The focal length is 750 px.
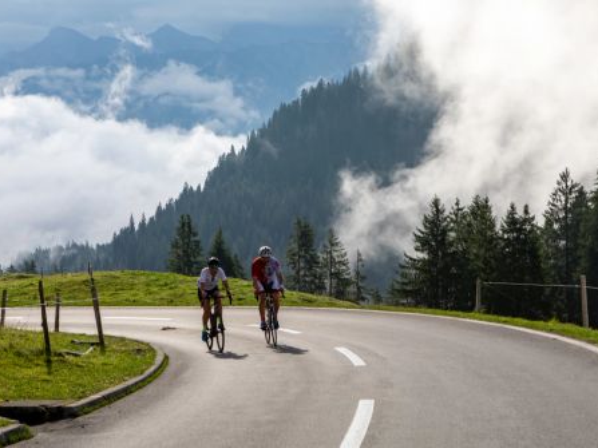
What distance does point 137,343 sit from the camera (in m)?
20.0

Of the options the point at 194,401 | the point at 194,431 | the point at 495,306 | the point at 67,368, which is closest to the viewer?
the point at 194,431

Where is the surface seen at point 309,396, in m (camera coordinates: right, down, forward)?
(0.16, 2.56, 11.18)

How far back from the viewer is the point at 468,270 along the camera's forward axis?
78.3 metres

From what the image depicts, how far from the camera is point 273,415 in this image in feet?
32.3

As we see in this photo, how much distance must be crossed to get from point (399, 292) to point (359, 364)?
214 ft

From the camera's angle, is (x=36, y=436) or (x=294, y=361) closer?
(x=36, y=436)

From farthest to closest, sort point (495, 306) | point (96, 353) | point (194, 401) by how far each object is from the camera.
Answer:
1. point (495, 306)
2. point (96, 353)
3. point (194, 401)

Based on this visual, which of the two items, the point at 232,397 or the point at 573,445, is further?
the point at 232,397

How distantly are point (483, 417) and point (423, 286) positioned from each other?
69369mm

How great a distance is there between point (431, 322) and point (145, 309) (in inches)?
652

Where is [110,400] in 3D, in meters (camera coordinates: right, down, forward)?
(-2.88, 2.70, 11.64)

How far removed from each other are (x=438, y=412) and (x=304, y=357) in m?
6.82

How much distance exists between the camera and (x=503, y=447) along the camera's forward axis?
7.70m

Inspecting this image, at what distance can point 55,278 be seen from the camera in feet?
165

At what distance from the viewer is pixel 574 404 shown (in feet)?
32.1

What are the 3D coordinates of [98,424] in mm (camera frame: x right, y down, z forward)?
(-2603, 2607, 9880)

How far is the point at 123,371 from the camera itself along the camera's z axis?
47.4ft

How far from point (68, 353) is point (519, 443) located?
451 inches

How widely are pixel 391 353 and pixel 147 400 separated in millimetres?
6073

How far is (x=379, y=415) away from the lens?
31.1 ft

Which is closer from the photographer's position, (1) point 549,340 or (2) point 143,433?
(2) point 143,433

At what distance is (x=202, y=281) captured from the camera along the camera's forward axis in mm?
18667
